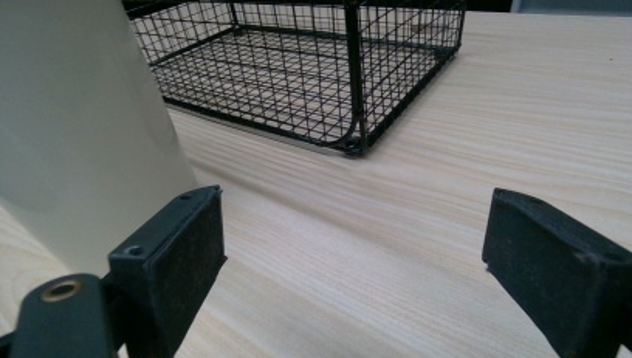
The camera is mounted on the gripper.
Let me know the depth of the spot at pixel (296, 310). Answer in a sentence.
In this image, the depth of the spot at pixel (296, 310) is roughly 14.7 centimetres.

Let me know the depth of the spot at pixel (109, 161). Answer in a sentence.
In this image, the depth of the spot at pixel (109, 161) is roughly 14.2 centimetres.

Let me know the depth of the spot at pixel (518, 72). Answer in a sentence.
In this image, the depth of the spot at pixel (518, 72) is roughly 29.4 centimetres.

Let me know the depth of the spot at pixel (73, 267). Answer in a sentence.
In this image, the depth of the spot at pixel (73, 267) is roughly 16.6 centimetres.

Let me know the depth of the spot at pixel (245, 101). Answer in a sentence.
In this image, the depth of the spot at pixel (245, 101) is roughly 31.0 centimetres.

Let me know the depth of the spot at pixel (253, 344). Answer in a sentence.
In this image, the depth of the spot at pixel (253, 344) is roughly 13.8 centimetres.

